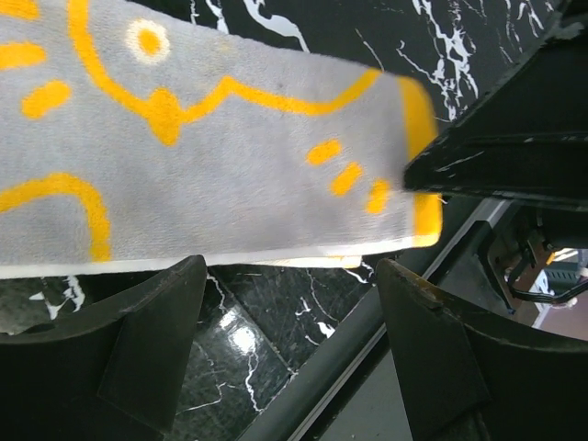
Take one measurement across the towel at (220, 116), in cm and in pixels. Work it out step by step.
True size ≈ 12.6 cm
Endpoints: (220, 32), (220, 263)
Apparent size = 263 - 32 = 231 px
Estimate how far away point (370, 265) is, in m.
0.247
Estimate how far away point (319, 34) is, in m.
0.230
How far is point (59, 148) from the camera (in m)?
0.153
